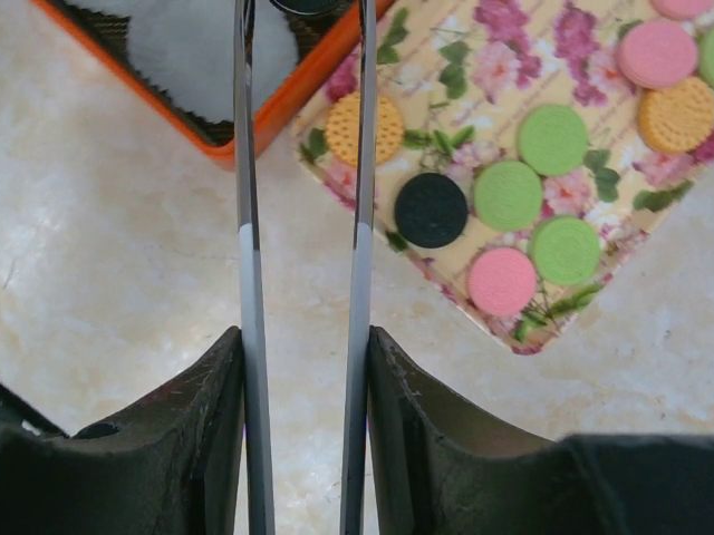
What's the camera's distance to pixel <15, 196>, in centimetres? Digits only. 28.8
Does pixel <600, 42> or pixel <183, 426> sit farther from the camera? pixel <600, 42>
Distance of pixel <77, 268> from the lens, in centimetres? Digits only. 29.4
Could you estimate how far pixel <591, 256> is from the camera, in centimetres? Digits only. 31.8
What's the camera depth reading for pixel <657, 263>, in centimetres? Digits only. 33.6
